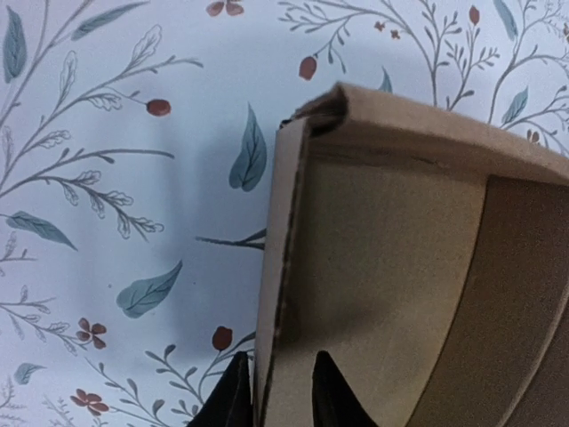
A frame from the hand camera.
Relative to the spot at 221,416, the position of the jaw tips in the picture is higher.
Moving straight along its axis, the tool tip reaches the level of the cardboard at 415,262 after 2.8 cm.
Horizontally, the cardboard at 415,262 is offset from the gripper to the right.
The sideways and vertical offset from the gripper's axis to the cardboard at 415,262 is 5.1 cm to the right and 2.2 cm up.
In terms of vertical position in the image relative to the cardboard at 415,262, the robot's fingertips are further down.
